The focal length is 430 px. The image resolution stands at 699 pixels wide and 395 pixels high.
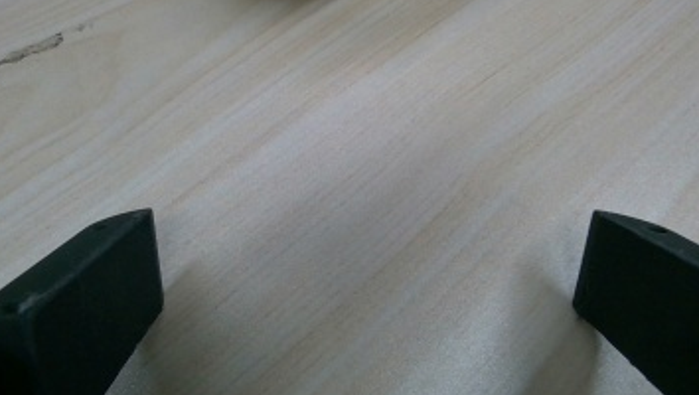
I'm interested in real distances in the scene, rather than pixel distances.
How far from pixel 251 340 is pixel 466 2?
0.13 meters

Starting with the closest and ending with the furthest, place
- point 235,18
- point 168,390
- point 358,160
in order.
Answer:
point 168,390 → point 358,160 → point 235,18

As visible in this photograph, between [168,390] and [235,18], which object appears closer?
[168,390]

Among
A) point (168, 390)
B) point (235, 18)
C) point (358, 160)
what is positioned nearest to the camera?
point (168, 390)

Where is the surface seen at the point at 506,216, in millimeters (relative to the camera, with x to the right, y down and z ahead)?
(40, 5, 111)

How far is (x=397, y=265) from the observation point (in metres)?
0.10

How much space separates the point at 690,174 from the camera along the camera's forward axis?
0.12 metres

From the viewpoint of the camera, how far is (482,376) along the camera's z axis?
0.309ft

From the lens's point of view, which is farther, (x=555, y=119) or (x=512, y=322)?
(x=555, y=119)

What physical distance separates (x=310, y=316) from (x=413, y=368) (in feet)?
0.08

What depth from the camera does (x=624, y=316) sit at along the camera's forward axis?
0.08 meters

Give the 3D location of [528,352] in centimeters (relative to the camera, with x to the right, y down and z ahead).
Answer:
(4.0, 3.5, 9.7)

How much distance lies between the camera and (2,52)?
0.13 metres

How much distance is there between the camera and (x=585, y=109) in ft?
0.42

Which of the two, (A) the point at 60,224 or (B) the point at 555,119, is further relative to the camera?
(B) the point at 555,119

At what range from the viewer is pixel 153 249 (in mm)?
79

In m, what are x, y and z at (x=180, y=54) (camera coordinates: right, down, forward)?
(-0.053, -0.045, 0.130)

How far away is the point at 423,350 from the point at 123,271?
64 mm

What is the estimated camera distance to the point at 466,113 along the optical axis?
0.12 meters

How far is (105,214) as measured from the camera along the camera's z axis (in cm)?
10.6

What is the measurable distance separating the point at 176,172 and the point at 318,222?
0.04 metres

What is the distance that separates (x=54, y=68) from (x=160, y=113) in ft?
0.13
